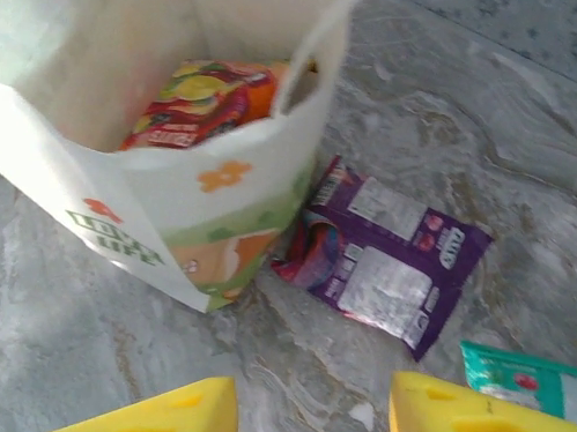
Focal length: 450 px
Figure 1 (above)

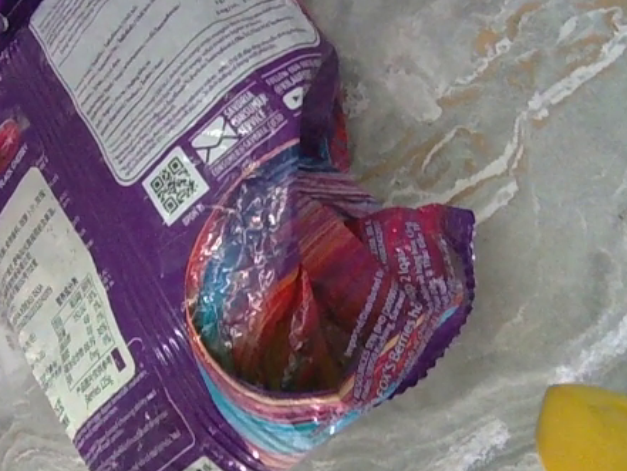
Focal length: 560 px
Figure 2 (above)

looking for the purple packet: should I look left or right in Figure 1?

right

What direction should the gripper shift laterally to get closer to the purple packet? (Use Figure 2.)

left

